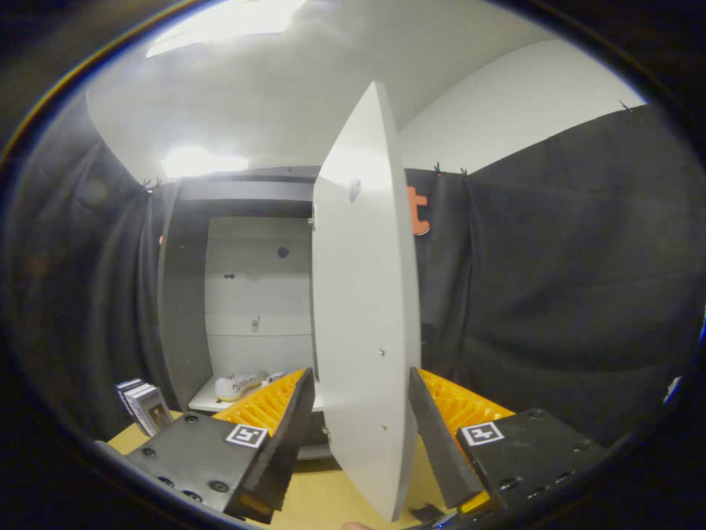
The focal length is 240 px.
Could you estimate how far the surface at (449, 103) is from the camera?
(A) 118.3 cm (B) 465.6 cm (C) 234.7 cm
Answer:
A
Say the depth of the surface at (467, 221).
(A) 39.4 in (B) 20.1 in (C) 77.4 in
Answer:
A
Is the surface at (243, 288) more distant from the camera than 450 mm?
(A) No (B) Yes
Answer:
B
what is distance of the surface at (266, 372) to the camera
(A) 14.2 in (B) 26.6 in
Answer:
B
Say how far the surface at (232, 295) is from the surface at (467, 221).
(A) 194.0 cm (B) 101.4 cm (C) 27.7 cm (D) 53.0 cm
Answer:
B
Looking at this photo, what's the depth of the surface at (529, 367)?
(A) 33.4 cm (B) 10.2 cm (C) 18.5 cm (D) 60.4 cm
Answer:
D
